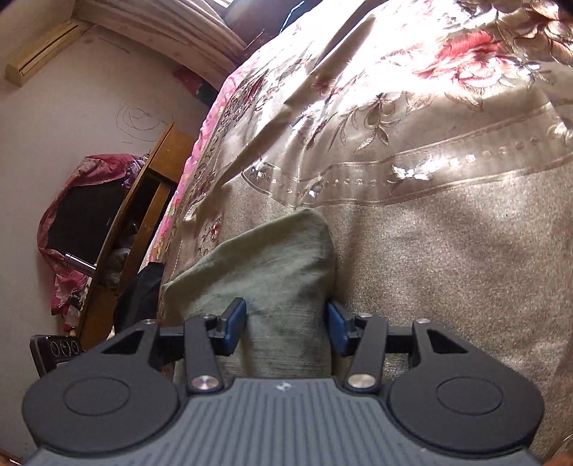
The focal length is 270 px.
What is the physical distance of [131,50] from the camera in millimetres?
1707

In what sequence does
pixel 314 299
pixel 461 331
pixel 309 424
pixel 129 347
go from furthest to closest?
1. pixel 314 299
2. pixel 461 331
3. pixel 129 347
4. pixel 309 424

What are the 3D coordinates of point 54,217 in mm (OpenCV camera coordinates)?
(-1355, -150, 1147)

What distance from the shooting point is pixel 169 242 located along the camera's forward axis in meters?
0.535

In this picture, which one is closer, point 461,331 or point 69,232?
point 461,331

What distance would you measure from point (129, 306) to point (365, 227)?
1.723 feet

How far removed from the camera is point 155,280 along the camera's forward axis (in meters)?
0.476

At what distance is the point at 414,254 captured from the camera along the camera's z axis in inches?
5.05

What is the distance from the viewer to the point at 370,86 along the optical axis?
21.2 cm

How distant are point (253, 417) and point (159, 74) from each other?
2.686m

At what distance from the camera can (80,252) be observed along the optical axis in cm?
121.1

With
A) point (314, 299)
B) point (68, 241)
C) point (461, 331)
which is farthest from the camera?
point (68, 241)

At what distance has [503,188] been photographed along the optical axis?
0.093m

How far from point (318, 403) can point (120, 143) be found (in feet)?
7.009

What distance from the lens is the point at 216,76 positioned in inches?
74.57

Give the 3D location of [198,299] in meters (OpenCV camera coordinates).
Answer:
(-0.067, 0.045, 0.201)

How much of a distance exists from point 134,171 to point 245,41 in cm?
136.2

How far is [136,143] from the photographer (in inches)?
67.65

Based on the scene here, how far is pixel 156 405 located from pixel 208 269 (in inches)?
6.14

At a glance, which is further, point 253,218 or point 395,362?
point 253,218

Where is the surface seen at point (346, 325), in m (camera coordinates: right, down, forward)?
(0.024, 0.032, 0.097)

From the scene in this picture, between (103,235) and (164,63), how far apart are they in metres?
1.778

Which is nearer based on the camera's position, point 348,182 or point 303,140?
point 348,182
